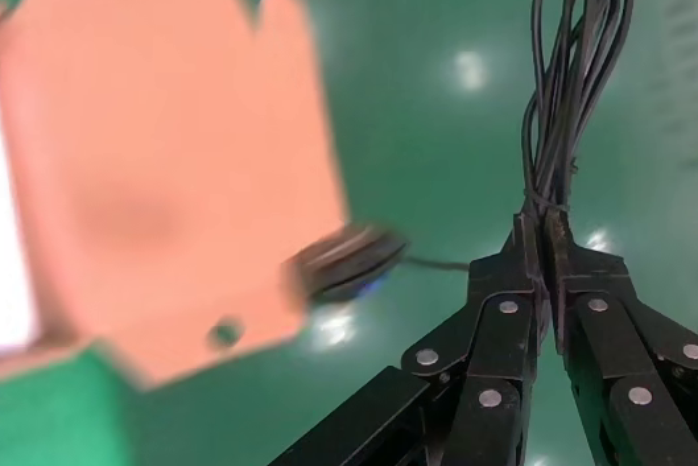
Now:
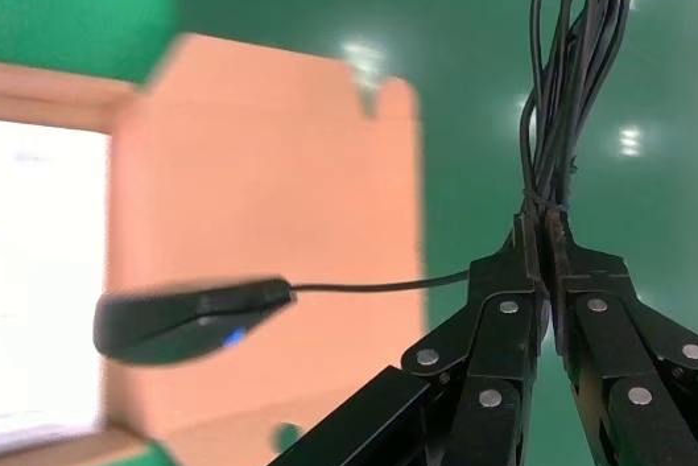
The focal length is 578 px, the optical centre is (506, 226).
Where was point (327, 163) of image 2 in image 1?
[229, 78]
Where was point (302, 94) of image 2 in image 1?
[192, 12]
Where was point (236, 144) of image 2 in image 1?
[128, 61]
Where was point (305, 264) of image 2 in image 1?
[220, 177]
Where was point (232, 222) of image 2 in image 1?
[136, 137]
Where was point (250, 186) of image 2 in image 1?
[149, 102]
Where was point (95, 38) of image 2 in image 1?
out of view
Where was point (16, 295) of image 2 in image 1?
out of view
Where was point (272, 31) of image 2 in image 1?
out of view
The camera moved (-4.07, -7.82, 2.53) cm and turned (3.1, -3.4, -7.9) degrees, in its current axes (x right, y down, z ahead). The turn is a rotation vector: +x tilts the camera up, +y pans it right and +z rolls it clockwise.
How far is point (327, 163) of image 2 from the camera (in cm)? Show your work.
In image 1: (229, 78)
Lens distortion: small
Corrected for the turn = (229, 78) rotated by (-3.1, 3.4, 7.9) degrees = (293, 81)
Parallax in y = 81 - 163 = -82 px
Pixels from centre = 81 - 226 = -145 px
Depth = (focal length · move down - pixels from centre · move ahead) / parallax = (578 · (-7.82) - (-145) · 2.53) / (-82) = (-4519.96 - (-366.85)) / (-82) = -4153.11 / (-82) = 50.6 cm
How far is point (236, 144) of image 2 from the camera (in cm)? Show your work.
In image 1: (128, 61)
Lens distortion: small
Corrected for the turn = (128, 61) rotated by (-3.1, 3.4, 7.9) degrees = (203, 54)
Parallax in y = 54 - 144 = -90 px
Pixels from centre = 54 - 226 = -172 px
Depth = (focal length · move down - pixels from centre · move ahead) / parallax = (578 · (-7.82) - (-172) · 2.53) / (-90) = (-4519.96 - (-435.16)) / (-90) = -4084.8 / (-90) = 45.4 cm
